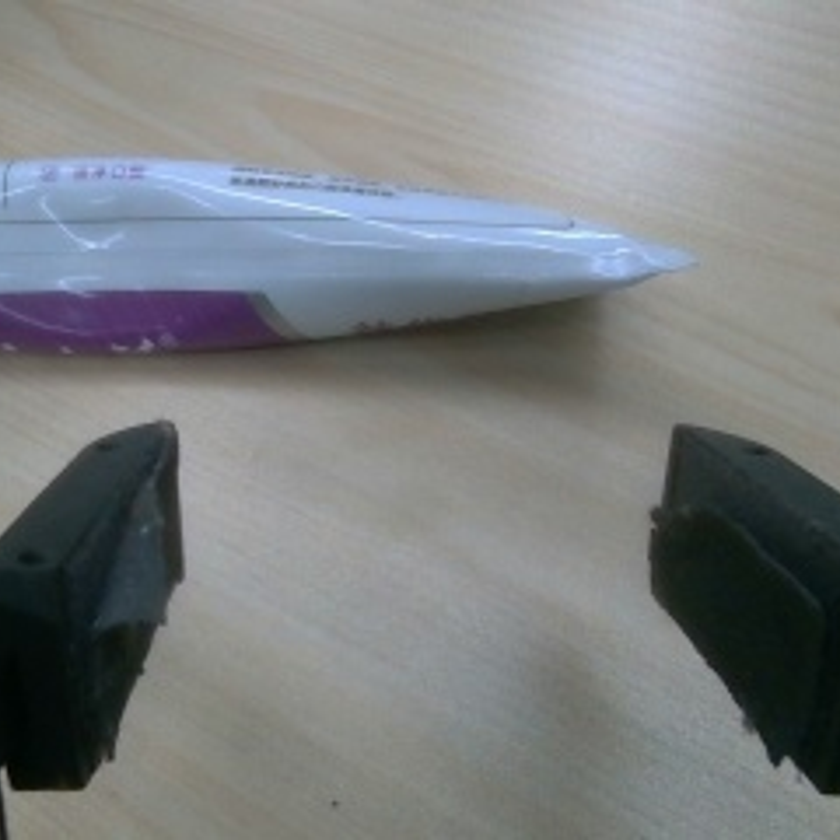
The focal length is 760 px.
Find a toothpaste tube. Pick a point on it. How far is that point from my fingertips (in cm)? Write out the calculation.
Where the fingertips would meet: pixel (408, 464), depth ~ 11.2 cm
Toothpaste tube: pixel (26, 253), depth ~ 14.3 cm
Ahead = object depth - fingertip depth = 14.3 - 11.2 = 3.1 cm
Right of the fingertips ~ -7.0 cm
Down from the fingertips ~ -3.8 cm
Straight-line distance = sqrt(ahead**2 + right**2 + down**2) = sqrt(3.1**2 + (-7.0)**2 + (-3.8)**2) = 8.5 cm
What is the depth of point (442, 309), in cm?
14.2
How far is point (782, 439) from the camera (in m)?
0.15
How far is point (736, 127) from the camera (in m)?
0.19
